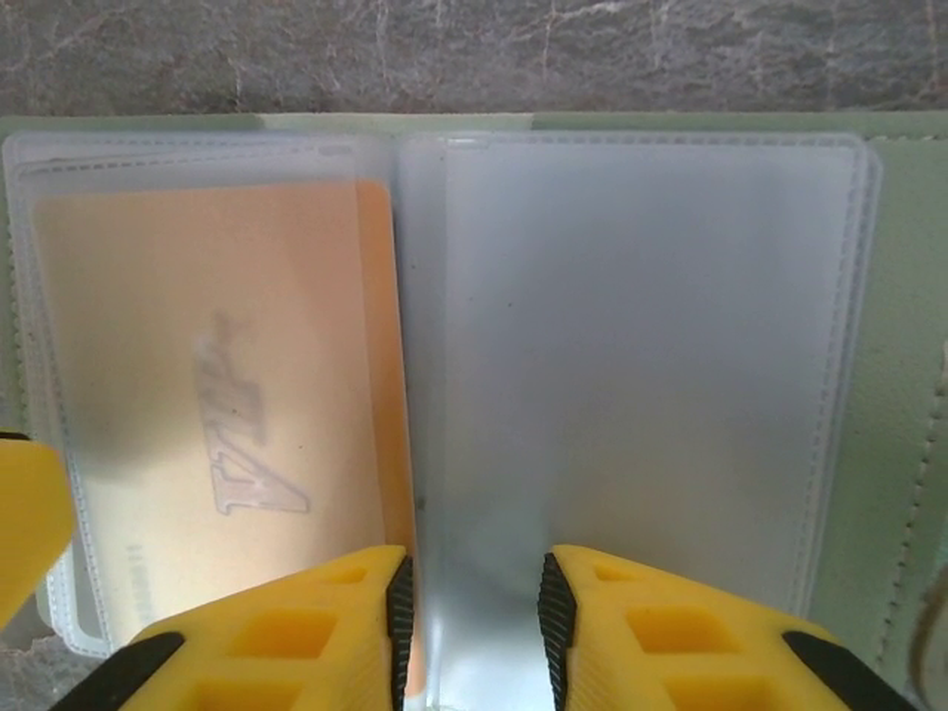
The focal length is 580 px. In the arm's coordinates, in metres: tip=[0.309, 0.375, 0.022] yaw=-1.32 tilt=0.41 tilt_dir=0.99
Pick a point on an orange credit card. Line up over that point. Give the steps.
Orange credit card: at (222, 415)
Spot straight below the gripper: (482, 568)
Offset right in the image ≈ -0.040 m
Offset up in the image ≈ 0.025 m
Image right, in the arm's axes = (cos(yaw), sin(yaw)) = (cos(-1.32), sin(-1.32)) = (0.248, -0.969)
Image up, in the arm's axes = (-sin(yaw), cos(yaw)) = (0.969, 0.248)
Move = offset right × image right + offset up × image up = -0.040 × (0.248, -0.969) + 0.025 × (0.969, 0.248) = (0.014, 0.045) m
Target = tip + move = (0.309, 0.375) + (0.014, 0.045) = (0.323, 0.420) m
Length of the move = √(0.014² + 0.045²) = 0.047 m
Lined up already (within 0.02 m)? 0.047 ≥ 0.02, so no
